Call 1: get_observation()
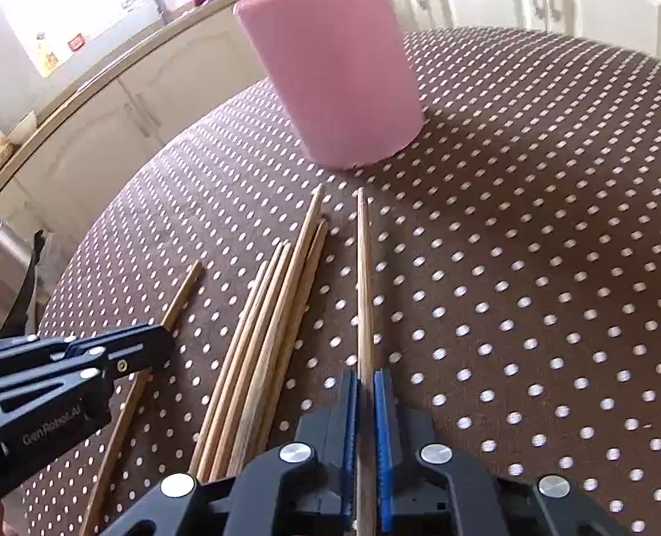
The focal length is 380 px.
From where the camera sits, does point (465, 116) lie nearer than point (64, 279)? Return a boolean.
true

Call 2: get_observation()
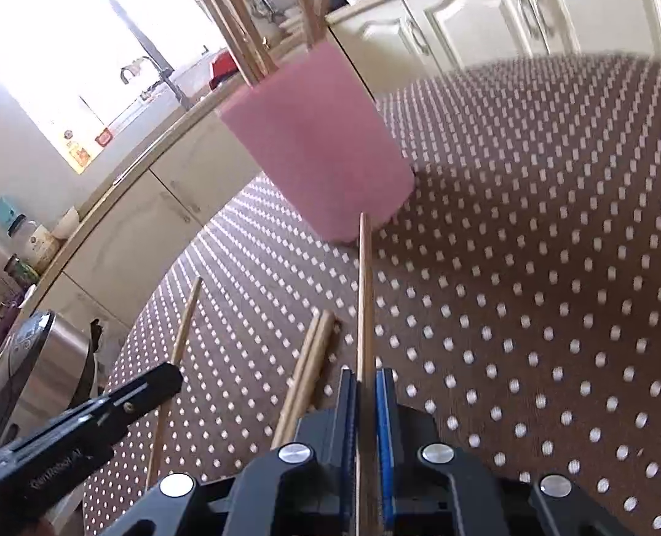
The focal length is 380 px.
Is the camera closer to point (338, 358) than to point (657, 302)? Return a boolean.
false

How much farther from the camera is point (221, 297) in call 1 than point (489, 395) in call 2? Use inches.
2.5

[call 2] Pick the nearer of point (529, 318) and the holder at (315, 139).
point (529, 318)

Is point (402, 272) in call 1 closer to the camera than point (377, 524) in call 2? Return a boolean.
false

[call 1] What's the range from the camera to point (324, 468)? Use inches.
3.0

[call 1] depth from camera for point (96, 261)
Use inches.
10.7

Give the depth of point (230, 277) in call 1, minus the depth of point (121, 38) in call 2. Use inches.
-47.0

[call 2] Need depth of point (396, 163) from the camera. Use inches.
8.9

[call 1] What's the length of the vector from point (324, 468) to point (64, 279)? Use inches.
12.6

